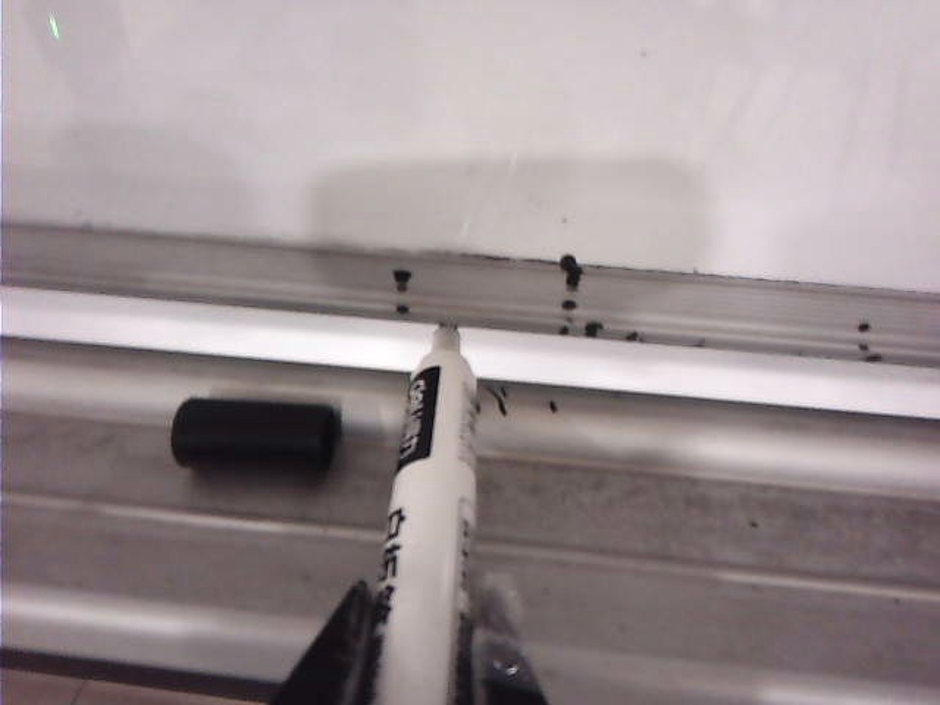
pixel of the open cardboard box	not in this picture
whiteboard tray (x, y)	(x=735, y=486)
